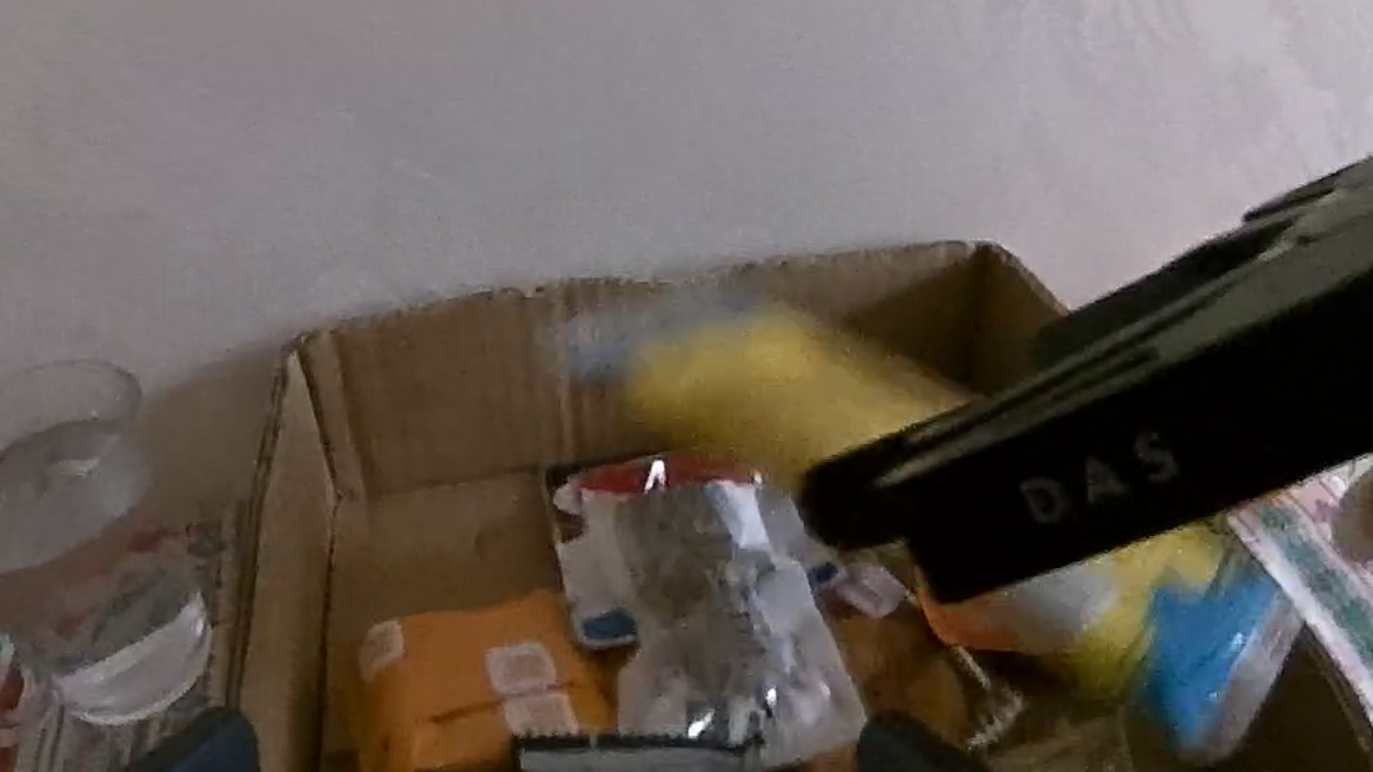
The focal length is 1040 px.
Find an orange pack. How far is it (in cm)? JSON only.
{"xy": [448, 687], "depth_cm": 25.4}
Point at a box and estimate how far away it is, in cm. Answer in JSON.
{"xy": [417, 429], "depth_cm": 36.2}
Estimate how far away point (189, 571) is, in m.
0.327
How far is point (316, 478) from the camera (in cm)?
34.5
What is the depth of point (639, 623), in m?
0.266
